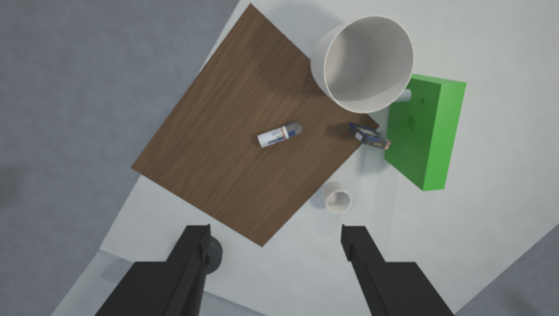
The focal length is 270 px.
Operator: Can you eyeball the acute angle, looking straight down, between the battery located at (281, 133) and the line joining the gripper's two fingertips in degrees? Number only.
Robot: 20
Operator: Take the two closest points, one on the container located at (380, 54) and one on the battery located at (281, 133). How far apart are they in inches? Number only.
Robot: 2.5
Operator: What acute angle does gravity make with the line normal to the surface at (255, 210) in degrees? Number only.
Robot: 0
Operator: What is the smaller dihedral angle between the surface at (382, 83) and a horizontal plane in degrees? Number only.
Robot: 86
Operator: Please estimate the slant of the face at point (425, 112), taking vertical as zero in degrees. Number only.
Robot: 0
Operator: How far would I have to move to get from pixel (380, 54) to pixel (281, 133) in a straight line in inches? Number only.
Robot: 7.3
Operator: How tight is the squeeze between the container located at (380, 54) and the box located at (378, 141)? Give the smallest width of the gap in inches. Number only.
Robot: 1.8
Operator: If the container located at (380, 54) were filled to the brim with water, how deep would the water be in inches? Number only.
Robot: 4.3
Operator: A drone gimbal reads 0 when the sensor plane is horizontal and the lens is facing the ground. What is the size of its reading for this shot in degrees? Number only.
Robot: 23
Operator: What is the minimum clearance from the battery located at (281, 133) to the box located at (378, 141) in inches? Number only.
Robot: 3.2
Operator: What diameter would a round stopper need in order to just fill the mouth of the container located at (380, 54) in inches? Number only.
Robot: 4.2
